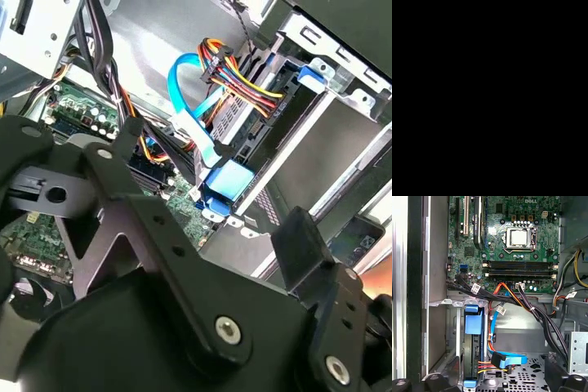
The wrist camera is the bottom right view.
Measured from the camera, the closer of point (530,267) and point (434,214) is point (434,214).
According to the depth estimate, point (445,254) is 35.1cm from the camera.
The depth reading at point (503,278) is 35.6cm.
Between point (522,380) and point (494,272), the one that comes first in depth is point (522,380).
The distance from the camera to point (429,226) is 21.2cm.
